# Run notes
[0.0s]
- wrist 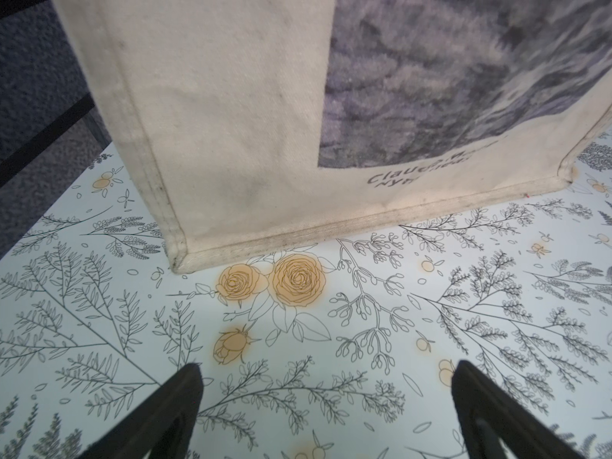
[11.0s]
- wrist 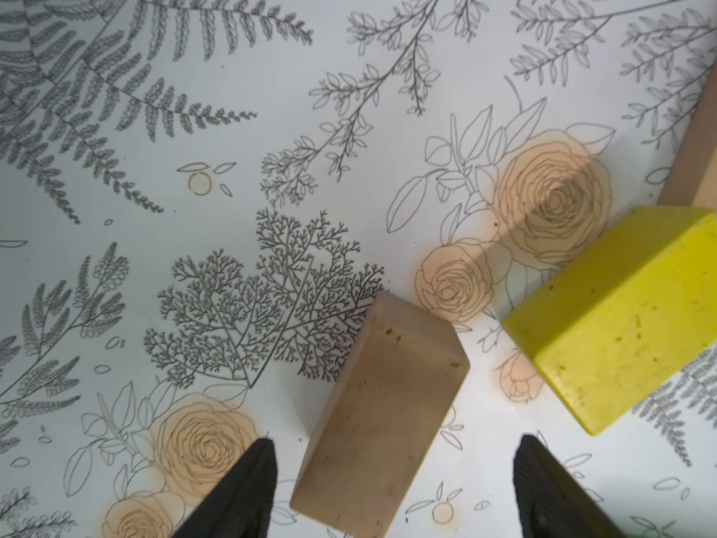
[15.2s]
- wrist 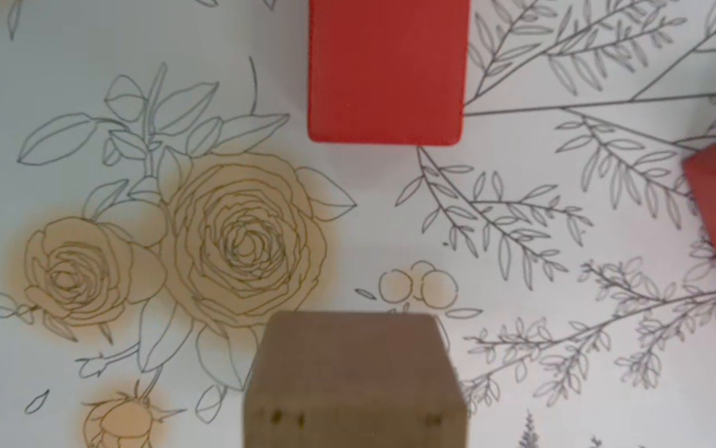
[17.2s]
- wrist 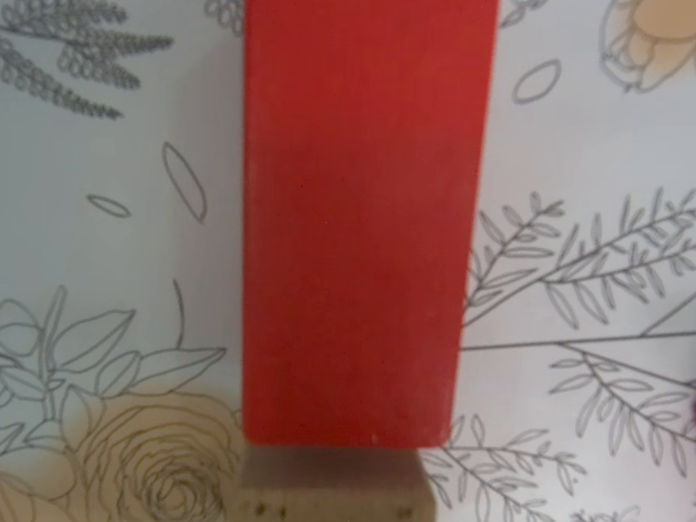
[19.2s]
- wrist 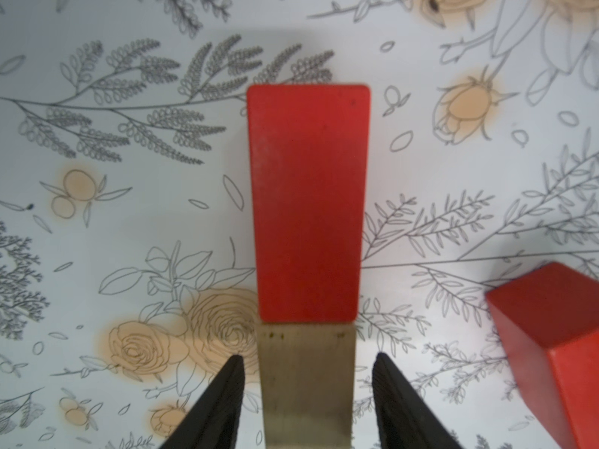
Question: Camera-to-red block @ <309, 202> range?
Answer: 6 centimeters

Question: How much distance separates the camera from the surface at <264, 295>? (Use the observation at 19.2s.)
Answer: 7 centimeters

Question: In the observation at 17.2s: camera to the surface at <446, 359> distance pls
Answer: 7 centimeters

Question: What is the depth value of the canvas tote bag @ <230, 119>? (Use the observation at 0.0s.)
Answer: 12 centimeters

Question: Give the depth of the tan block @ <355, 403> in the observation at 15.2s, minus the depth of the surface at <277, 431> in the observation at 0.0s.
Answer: -6 centimeters

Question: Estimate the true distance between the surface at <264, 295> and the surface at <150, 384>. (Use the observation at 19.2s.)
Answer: 9 centimeters

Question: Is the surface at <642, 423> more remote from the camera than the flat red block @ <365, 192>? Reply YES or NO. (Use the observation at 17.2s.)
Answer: YES

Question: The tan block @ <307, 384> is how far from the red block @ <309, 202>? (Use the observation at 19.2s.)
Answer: 5 centimeters

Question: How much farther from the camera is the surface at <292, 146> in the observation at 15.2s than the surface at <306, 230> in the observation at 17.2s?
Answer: 7 centimeters

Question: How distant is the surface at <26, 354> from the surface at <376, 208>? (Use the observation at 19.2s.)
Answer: 16 centimeters

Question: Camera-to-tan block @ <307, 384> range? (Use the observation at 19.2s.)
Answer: 8 centimeters

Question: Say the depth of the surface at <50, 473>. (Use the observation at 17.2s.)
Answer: 9 centimeters

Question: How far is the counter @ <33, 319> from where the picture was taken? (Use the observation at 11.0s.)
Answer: 14 centimeters

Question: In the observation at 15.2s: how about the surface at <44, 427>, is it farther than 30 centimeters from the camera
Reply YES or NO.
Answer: NO

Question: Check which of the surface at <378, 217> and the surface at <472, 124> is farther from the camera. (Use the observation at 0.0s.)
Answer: the surface at <378, 217>

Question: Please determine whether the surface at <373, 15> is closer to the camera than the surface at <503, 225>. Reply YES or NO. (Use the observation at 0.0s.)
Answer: YES

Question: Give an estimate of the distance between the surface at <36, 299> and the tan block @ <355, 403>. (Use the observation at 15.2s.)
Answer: 11 centimeters

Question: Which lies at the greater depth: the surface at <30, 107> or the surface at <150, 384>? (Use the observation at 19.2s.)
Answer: the surface at <150, 384>

